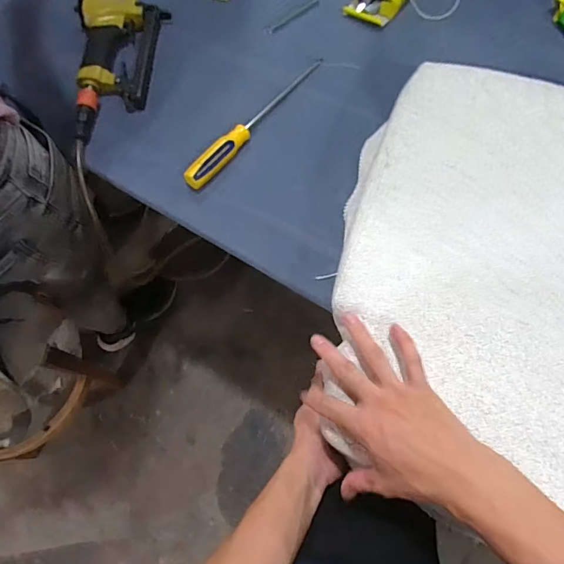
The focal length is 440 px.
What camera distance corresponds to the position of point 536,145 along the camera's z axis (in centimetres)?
50.6

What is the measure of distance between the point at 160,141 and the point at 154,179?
69 millimetres

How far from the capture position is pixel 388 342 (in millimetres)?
461

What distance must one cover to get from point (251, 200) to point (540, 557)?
48.4 centimetres

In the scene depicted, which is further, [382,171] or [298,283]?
[298,283]

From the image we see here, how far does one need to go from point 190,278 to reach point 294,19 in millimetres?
789

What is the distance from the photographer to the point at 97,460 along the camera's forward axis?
1198 millimetres

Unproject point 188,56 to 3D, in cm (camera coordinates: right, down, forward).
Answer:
(-14.7, -35.5, 69.8)

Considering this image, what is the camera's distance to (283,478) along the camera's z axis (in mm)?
462

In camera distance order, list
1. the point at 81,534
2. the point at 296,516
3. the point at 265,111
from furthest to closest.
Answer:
the point at 81,534 > the point at 265,111 > the point at 296,516

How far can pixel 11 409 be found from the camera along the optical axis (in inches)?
27.80

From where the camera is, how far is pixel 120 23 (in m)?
0.693

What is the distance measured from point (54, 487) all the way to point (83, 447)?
0.455 feet

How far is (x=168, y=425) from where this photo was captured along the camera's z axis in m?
1.238

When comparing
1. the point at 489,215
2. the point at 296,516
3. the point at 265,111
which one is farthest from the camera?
the point at 265,111

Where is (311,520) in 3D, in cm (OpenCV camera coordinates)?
(3.0, 24.4, 45.3)

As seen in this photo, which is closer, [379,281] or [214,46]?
[379,281]

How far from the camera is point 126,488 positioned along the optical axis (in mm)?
1197

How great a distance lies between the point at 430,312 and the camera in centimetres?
46.2

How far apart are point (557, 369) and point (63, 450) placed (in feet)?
3.978

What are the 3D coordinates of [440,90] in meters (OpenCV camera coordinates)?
(0.196, -0.236, 0.548)

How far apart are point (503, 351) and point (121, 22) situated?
71.5cm
